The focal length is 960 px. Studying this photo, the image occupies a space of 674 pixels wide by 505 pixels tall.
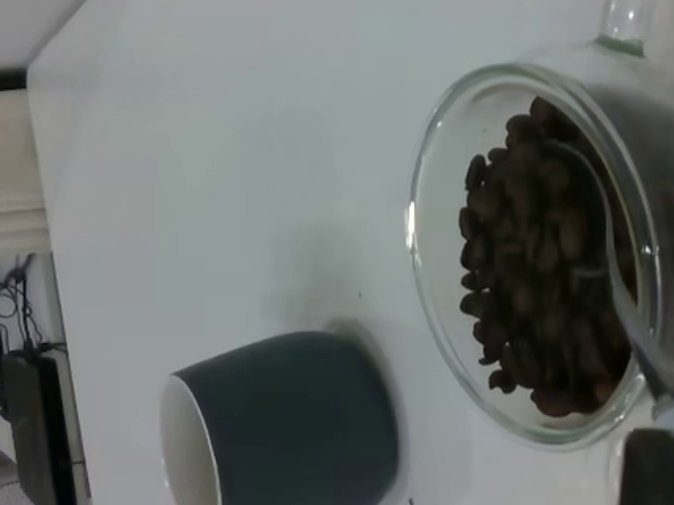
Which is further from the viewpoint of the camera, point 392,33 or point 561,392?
point 392,33

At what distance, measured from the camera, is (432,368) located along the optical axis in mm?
398

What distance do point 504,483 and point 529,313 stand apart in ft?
0.53

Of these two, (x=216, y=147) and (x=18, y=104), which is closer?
(x=216, y=147)

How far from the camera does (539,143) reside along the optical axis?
0.22 meters

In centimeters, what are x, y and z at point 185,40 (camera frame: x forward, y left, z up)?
(58.0, 9.2, 12.9)

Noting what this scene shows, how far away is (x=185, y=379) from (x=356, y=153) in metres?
0.12

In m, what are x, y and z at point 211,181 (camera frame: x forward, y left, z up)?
(0.581, 0.076, 0.043)

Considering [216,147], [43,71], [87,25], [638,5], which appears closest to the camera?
[638,5]

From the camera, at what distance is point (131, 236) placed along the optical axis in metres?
0.75

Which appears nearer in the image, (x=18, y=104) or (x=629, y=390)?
(x=629, y=390)

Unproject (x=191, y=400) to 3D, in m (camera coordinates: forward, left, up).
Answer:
(0.426, 0.064, -0.065)

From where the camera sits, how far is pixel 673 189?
0.629ft

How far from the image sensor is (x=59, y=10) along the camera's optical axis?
777mm

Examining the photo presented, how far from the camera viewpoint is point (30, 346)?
153.6cm

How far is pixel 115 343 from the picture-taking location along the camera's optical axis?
836 millimetres

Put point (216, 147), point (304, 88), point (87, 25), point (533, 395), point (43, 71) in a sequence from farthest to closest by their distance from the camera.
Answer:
point (43, 71) → point (87, 25) → point (216, 147) → point (304, 88) → point (533, 395)

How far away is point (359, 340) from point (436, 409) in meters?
0.06

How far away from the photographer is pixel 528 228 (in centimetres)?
22.2

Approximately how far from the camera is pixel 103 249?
823 millimetres

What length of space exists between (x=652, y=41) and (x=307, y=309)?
0.26 meters

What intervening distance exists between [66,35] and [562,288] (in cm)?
69.0

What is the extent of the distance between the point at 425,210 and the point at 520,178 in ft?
0.12
